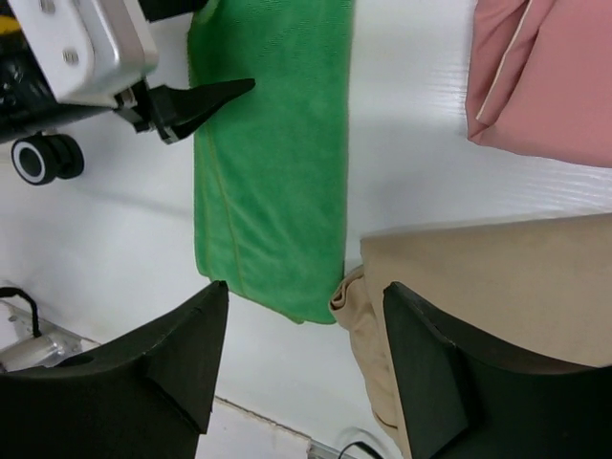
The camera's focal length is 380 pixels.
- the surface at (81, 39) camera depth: 15 centimeters.
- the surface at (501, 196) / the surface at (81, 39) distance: 26 centimeters.
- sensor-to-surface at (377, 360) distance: 34 centimeters.
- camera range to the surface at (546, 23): 19 centimeters.
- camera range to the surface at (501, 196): 26 centimeters.
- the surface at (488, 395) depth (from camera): 6 centimeters.
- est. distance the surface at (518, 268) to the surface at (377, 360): 15 centimeters.
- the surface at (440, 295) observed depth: 29 centimeters.
